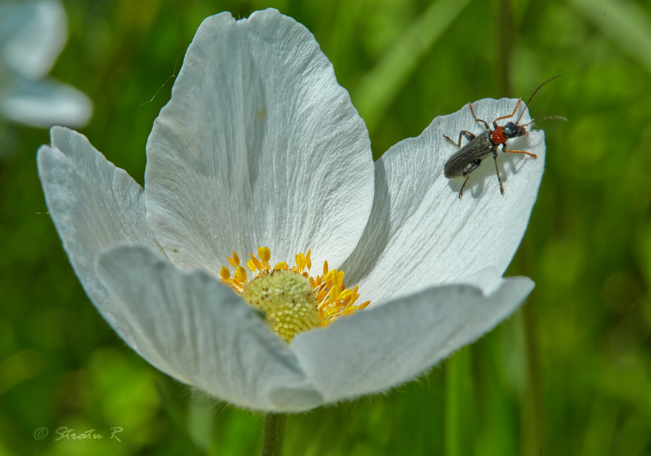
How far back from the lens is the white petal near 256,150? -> Approx. 11.9 cm
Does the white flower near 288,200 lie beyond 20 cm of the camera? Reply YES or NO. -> NO
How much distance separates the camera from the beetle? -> Approx. 11.3 cm
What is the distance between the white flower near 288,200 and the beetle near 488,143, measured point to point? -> Approx. 2.5 cm
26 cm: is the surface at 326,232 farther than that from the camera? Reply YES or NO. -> NO
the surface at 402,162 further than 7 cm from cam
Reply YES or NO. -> YES
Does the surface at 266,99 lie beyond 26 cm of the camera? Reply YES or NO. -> NO
